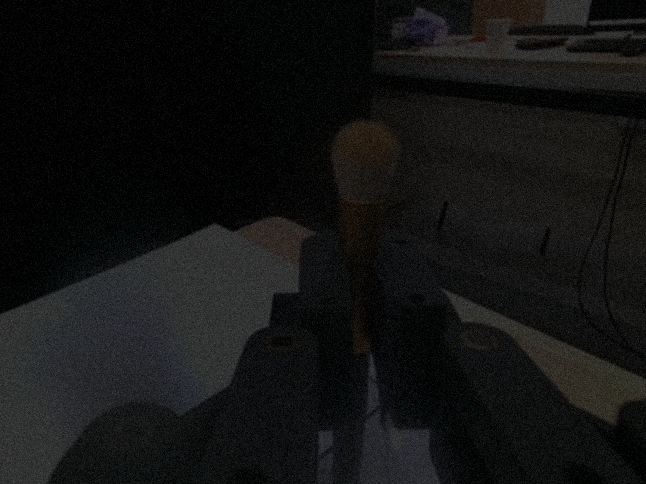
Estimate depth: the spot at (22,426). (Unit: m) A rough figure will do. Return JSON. {"answer_m": 0.4}
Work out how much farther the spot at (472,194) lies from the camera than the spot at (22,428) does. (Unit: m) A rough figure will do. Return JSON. {"answer_m": 1.3}
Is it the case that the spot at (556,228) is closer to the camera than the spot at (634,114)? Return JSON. {"answer": false}
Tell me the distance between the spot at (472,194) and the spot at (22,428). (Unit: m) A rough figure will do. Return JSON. {"answer_m": 1.5}
